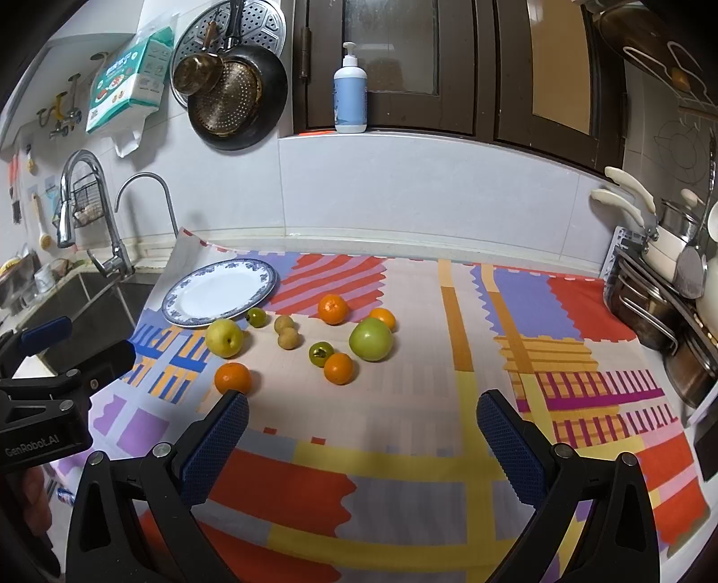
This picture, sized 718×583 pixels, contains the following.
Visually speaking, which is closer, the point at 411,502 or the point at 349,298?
the point at 411,502

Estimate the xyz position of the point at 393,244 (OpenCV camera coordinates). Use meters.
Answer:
(0.057, -0.123, 0.519)

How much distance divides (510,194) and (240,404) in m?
0.531

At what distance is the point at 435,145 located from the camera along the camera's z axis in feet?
1.344

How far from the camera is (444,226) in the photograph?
1.630 feet

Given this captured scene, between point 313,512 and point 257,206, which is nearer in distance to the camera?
point 313,512

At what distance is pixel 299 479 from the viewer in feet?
0.671

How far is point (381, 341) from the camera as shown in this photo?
0.999 ft

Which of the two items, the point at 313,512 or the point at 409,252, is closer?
the point at 313,512

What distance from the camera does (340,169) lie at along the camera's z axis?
46.0 centimetres

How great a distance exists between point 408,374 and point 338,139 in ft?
1.332

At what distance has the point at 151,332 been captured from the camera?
354 mm

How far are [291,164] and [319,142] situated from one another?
0.071 meters

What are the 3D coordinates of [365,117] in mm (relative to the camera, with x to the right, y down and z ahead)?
(4, -349, 417)

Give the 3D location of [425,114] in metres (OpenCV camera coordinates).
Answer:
(0.120, -0.378, 0.430)

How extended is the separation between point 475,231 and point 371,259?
0.213 metres

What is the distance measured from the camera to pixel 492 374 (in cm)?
30.5

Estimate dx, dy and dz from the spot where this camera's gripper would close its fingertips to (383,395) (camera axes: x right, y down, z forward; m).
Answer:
(0.021, 0.057, 0.157)

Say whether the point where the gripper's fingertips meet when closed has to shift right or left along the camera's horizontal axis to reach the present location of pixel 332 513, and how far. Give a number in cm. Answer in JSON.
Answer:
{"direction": "left", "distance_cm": 2.6}

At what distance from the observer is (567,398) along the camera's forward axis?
26.3 centimetres

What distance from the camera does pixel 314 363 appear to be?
0.312 meters

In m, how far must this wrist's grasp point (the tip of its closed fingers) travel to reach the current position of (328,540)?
0.151

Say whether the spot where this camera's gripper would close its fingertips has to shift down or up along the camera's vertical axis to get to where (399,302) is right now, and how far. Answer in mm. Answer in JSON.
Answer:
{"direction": "up", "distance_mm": 45}

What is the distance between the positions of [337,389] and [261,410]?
8.6cm

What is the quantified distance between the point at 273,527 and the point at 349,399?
155 mm
